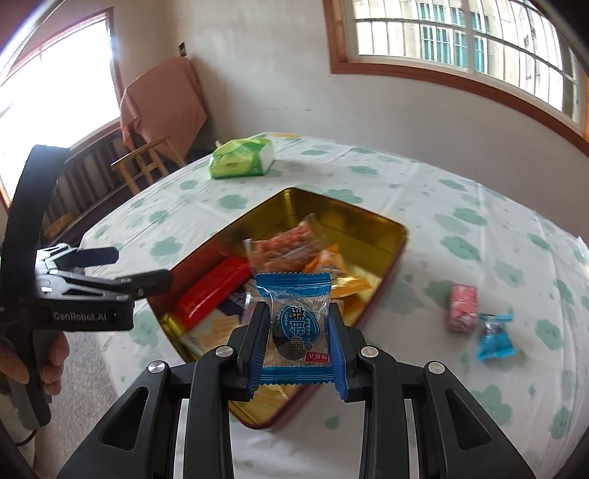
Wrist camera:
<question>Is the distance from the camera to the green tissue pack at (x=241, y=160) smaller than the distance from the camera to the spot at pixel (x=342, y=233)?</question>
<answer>no</answer>
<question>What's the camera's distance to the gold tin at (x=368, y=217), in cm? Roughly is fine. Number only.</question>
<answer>26</answer>
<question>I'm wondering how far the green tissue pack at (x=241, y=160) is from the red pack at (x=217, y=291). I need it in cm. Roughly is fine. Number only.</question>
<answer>33</answer>
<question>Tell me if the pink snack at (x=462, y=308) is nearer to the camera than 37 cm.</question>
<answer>yes</answer>
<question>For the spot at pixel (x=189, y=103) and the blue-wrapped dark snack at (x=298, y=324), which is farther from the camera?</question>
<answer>spot at pixel (x=189, y=103)</answer>
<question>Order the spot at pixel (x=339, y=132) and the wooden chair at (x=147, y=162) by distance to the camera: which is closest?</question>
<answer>wooden chair at (x=147, y=162)</answer>
